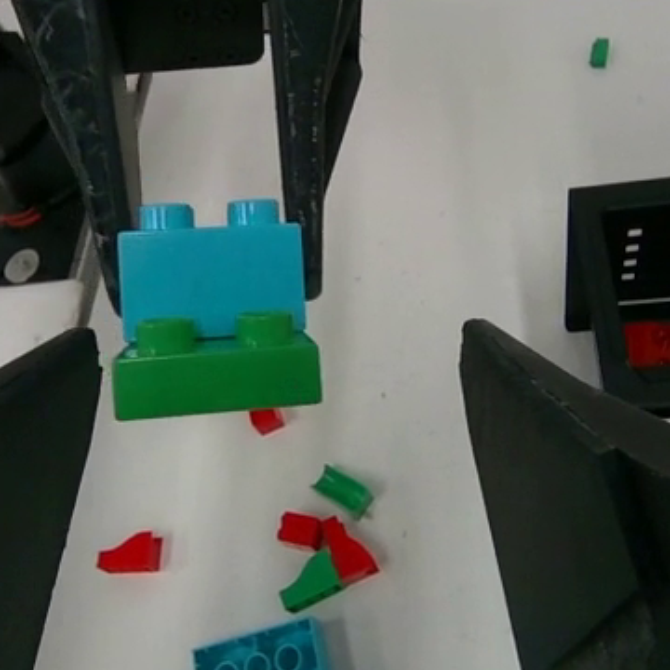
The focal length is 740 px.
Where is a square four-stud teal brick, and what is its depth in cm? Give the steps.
Pixel: (209, 276)
Edges: (119, 274), (301, 265)
Span in the image = sqrt((301 - 119)**2 + (274 - 265)**2) = 182 px
Physical span ~ 3.2 cm
Depth = focal length * physical span / span in the image = 740 * 3.2 / 182 = 13.0 cm
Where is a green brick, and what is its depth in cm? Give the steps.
Pixel: (172, 375)
Edges: (113, 372), (319, 355)
Span in the image = sqrt((319 - 113)**2 + (372 - 355)**2) = 207 px
Physical span ~ 3.2 cm
Depth = focal length * physical span / span in the image = 740 * 3.2 / 207 = 11.4 cm
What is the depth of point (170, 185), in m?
0.594
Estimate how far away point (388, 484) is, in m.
0.411
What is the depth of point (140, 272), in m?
0.127
